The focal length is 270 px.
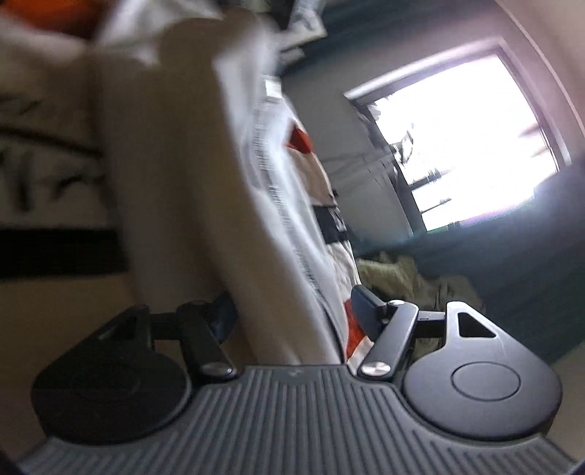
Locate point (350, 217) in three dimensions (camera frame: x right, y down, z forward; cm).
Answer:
(33.8, -7.6, 173.6)

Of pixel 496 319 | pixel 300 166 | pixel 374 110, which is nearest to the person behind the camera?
pixel 300 166

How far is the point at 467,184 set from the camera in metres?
1.633

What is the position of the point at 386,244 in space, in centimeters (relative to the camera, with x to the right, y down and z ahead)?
(53.8, 9.3, 158.8)

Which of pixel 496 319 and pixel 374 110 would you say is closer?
pixel 496 319

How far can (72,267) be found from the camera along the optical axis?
10.2cm

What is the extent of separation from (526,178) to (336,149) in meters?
1.468

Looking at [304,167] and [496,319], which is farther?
[496,319]

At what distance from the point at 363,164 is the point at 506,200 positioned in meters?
1.022

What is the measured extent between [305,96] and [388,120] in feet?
2.049

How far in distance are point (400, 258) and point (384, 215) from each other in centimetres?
32.8

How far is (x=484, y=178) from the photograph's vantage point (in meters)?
1.582

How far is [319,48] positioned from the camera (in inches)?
65.39

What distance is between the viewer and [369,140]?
1737 millimetres

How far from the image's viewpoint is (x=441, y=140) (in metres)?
1.689

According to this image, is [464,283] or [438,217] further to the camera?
[438,217]

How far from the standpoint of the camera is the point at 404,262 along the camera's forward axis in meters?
1.462

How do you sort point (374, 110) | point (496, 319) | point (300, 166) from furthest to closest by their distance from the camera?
point (374, 110) → point (496, 319) → point (300, 166)

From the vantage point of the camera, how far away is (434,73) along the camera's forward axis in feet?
5.328

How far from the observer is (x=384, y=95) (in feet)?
5.769

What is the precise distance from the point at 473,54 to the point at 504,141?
761mm

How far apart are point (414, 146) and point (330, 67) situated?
859 mm

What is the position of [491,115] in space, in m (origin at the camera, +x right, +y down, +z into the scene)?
(1.455, -0.855, 1.536)
